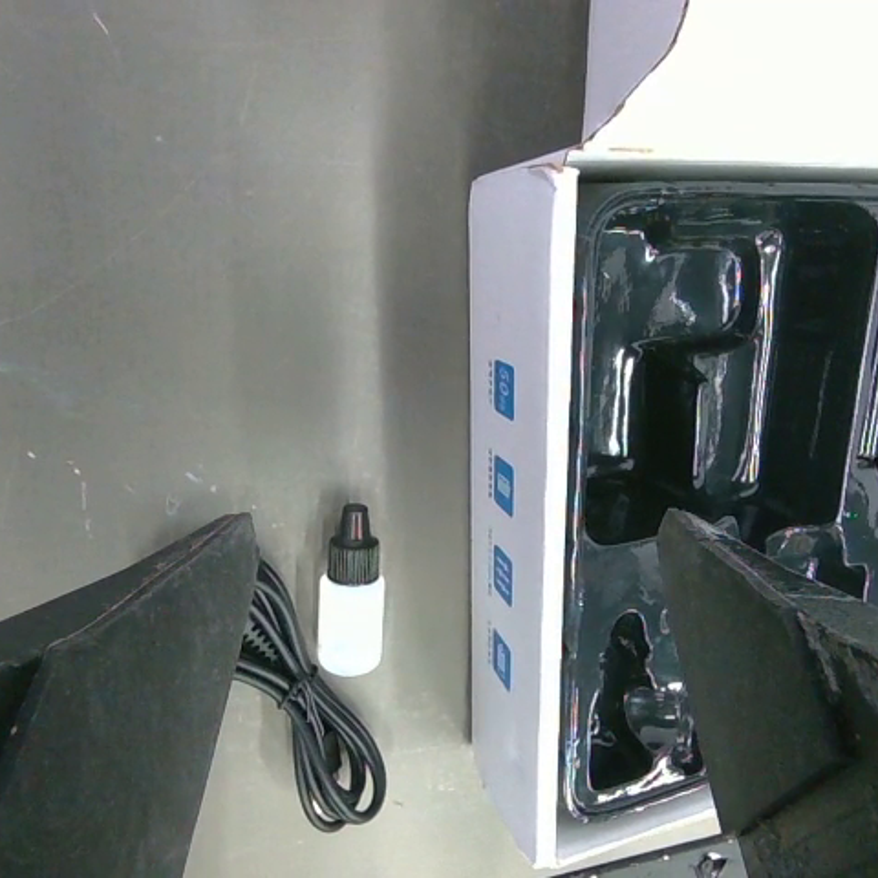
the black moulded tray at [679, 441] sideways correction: 3.0 inches to the right
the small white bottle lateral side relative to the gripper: left
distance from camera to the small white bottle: 8.7 inches
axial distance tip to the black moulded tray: 2.9 inches
